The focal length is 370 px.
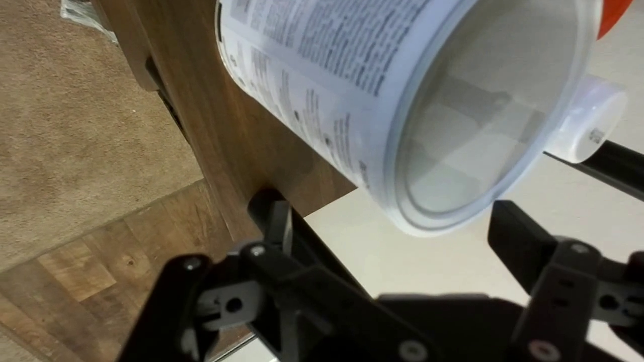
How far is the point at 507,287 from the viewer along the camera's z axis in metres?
0.631

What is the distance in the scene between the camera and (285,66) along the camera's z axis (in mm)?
143

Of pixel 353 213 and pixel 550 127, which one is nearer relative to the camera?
pixel 550 127

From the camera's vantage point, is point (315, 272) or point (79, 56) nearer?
point (315, 272)

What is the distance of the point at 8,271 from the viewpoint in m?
1.341

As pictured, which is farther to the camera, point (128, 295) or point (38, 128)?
point (128, 295)

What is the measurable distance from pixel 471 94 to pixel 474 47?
0.017 meters

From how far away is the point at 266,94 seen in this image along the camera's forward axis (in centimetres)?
17.0

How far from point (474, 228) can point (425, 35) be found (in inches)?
24.11

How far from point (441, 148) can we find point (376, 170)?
0.087 ft

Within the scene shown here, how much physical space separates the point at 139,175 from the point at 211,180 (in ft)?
4.450

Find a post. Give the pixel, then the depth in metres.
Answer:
[302,236], 0.241 metres

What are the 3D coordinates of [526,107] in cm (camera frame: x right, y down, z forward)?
(7.6, -2.8, 14.0)

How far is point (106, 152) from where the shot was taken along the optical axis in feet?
4.336

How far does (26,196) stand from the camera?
1.246 metres

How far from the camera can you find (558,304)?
86 millimetres

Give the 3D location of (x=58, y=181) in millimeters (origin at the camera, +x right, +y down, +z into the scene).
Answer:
(-922, -2, 1278)

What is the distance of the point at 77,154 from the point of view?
1.270 m
